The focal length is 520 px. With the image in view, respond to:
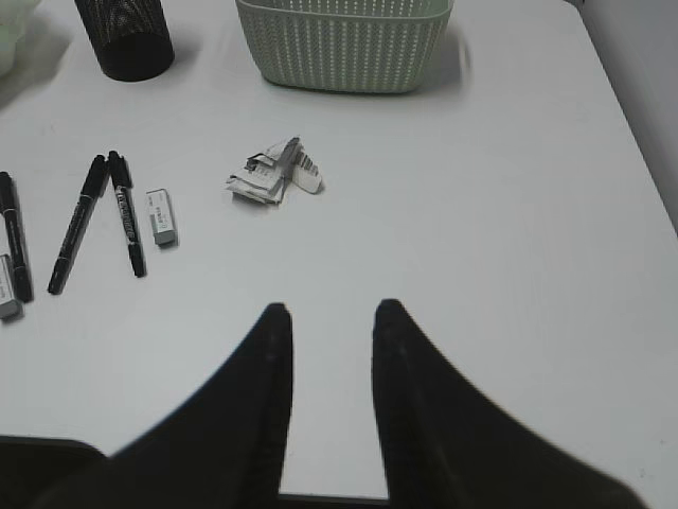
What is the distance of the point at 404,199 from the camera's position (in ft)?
1.409

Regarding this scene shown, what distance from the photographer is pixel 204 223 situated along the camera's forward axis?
0.414 metres

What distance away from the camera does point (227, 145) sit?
0.469 metres

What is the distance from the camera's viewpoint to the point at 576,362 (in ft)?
1.130

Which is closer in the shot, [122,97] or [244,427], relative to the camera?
[244,427]

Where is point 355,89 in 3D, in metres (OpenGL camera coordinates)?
(0.014, 0.142, -0.507)

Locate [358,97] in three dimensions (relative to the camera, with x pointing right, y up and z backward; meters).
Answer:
(0.017, 0.136, -0.512)

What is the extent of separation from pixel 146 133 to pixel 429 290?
0.967 ft

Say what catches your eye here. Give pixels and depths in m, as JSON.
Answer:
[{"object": "waste paper", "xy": [271, 174], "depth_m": 0.425}, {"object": "basket", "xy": [344, 42], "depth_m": 0.461}, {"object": "eraser", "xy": [160, 216], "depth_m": 0.402}]

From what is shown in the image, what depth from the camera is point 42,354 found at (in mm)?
346

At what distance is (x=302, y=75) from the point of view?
501 millimetres

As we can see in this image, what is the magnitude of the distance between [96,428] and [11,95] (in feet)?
1.185

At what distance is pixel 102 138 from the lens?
474 millimetres

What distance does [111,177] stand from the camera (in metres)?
0.433

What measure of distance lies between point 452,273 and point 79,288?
271 mm

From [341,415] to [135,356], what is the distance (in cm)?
14.2

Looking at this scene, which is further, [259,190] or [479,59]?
[479,59]

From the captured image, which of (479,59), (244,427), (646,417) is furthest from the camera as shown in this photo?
(479,59)
